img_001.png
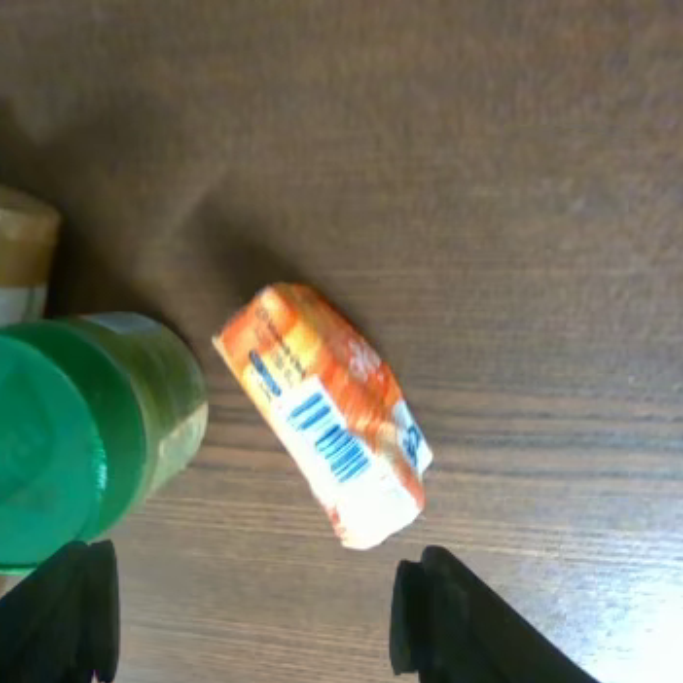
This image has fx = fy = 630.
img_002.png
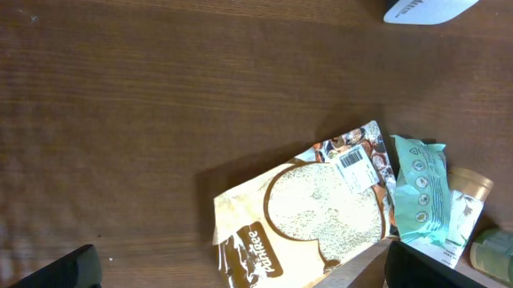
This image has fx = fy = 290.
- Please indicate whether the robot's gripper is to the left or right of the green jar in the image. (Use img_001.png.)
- Right
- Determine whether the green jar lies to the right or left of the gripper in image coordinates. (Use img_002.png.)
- Right
